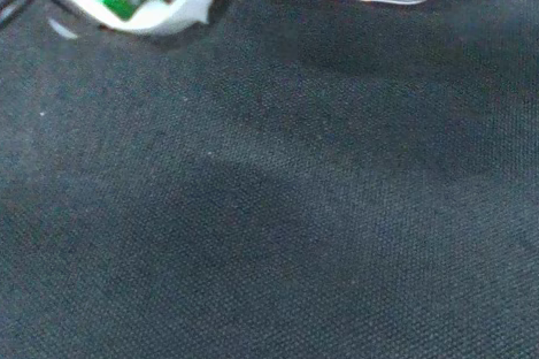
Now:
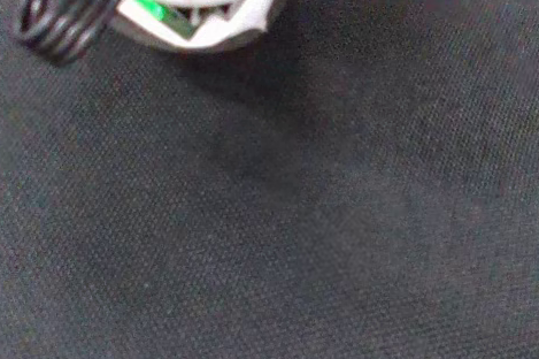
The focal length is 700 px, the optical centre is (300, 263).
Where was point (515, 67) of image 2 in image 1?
out of view
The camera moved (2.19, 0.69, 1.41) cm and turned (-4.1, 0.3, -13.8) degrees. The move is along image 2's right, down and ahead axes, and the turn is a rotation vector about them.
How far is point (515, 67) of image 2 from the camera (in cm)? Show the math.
Same point in image 1: out of view, so can't triangulate
Estimated depth ≈ 12.3 cm
